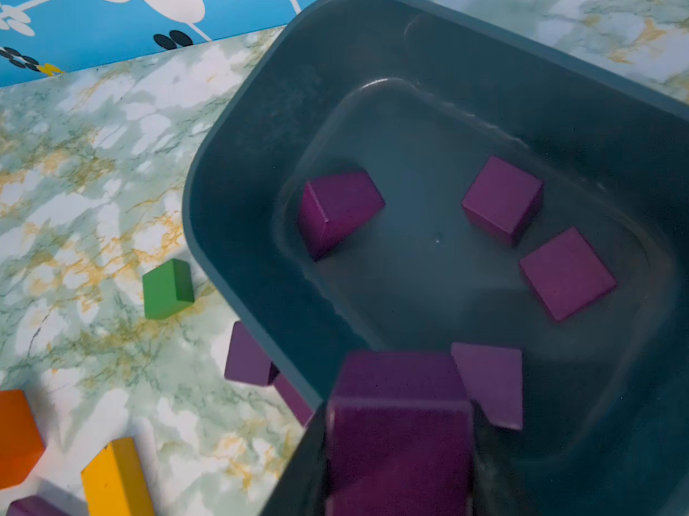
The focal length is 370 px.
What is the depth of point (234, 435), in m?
0.22
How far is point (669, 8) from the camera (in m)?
0.21
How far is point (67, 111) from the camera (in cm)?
37.7
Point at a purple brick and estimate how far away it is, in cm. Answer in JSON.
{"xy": [503, 198], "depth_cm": 17.9}
